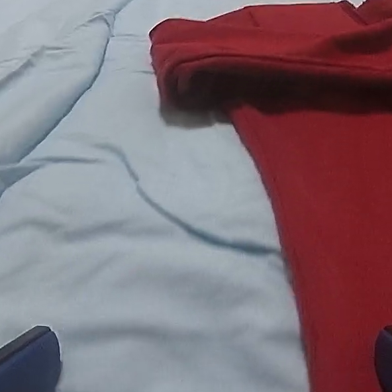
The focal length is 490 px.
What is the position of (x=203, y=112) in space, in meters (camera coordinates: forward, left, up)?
(0.282, -0.005, 0.048)

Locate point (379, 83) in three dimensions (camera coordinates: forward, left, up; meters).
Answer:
(0.277, -0.109, 0.068)

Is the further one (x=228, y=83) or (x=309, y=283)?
(x=228, y=83)

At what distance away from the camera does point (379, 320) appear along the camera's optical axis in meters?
0.15

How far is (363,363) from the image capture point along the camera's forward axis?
0.447ft

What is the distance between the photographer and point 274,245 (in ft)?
0.62

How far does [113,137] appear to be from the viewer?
25.8 centimetres

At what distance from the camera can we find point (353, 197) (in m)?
0.20

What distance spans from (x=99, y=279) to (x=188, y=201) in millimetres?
56

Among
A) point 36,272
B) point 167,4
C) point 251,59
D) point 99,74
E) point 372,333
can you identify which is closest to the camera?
point 372,333

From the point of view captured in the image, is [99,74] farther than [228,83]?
Yes

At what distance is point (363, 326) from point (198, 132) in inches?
5.77

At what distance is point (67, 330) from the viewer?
0.504 feet

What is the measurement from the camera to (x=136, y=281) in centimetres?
17.2

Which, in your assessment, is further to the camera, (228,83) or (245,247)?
(228,83)

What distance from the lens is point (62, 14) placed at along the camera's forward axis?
1.681ft

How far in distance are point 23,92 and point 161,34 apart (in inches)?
4.99

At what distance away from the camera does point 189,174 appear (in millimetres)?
227

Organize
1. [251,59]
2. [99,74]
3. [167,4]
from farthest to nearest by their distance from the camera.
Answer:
[167,4]
[99,74]
[251,59]

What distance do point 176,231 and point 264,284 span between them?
0.04 meters

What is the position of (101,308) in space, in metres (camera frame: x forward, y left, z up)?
(0.161, 0.032, -0.038)

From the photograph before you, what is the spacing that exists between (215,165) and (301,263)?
7.9cm
